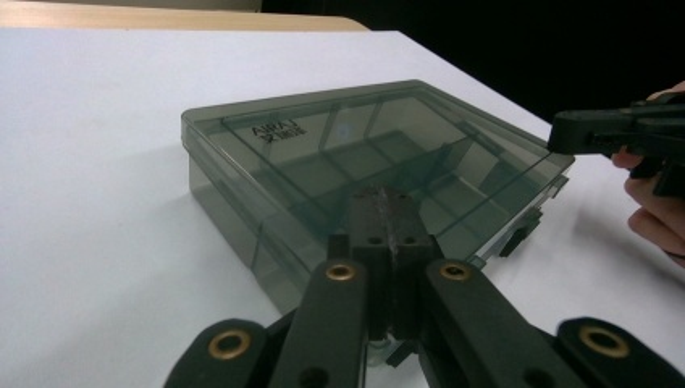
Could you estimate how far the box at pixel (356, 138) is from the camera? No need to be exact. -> The box at pixel (356, 138) sits 11 inches from the camera.
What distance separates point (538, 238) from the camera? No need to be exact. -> Along the camera's viewing axis, point (538, 238) is 10 inches out.
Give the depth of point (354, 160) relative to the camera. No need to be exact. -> The estimated depth of point (354, 160) from the camera is 10 inches.
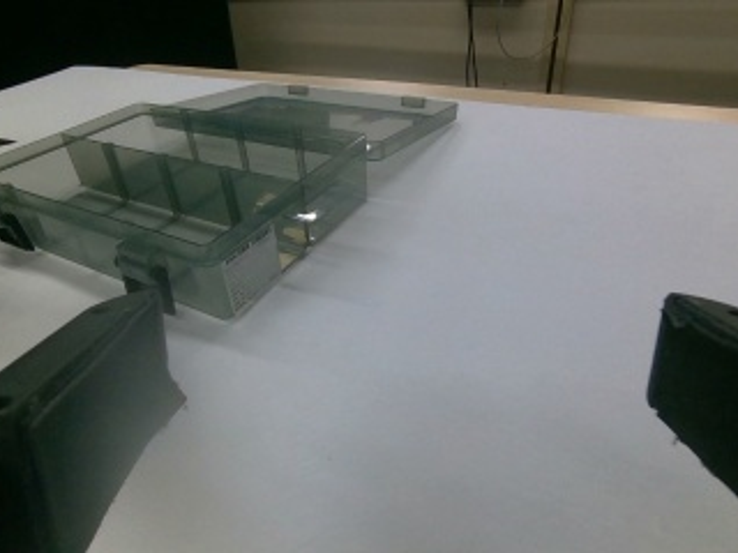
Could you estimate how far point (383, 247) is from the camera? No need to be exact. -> Point (383, 247) sits 10 inches from the camera.
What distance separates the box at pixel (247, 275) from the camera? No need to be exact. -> Along the camera's viewing axis, the box at pixel (247, 275) is 9 inches out.
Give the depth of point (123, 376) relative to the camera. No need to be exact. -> The estimated depth of point (123, 376) from the camera is 3 inches.
